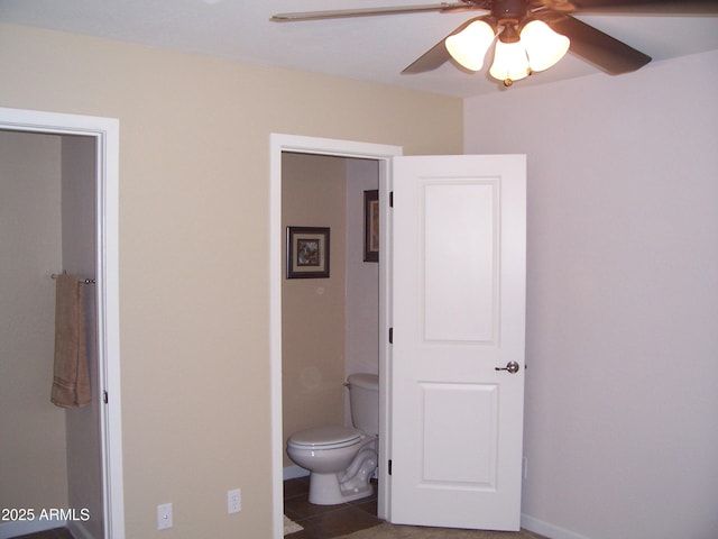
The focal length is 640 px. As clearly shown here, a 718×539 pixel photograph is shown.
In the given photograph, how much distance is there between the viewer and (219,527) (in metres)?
2.96

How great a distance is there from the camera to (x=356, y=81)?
3.31 meters

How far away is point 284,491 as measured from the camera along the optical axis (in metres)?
4.09

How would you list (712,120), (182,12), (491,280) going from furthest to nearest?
(491,280)
(712,120)
(182,12)

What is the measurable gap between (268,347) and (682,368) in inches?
74.0

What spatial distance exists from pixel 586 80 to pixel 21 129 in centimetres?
254

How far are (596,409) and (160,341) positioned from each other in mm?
2094

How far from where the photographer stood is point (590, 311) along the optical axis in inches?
126

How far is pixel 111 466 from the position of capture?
8.80ft

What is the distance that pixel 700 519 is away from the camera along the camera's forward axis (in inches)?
111

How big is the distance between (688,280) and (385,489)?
1.88m

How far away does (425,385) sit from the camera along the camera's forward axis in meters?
3.40

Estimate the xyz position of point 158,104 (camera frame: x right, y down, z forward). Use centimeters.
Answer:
(-85, -70, 275)

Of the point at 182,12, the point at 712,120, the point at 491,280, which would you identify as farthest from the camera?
the point at 491,280

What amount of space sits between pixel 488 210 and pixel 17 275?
2571mm

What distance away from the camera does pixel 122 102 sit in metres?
2.66

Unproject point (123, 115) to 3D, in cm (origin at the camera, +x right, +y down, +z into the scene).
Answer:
(-97, -64, 267)

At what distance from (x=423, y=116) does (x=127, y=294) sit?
1.86 meters

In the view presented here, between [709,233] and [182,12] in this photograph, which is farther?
[709,233]

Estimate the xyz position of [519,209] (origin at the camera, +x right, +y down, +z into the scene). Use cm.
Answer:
(83, -31, 331)

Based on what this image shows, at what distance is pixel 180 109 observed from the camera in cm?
280

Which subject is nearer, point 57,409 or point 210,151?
point 210,151

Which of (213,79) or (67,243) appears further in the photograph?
(67,243)
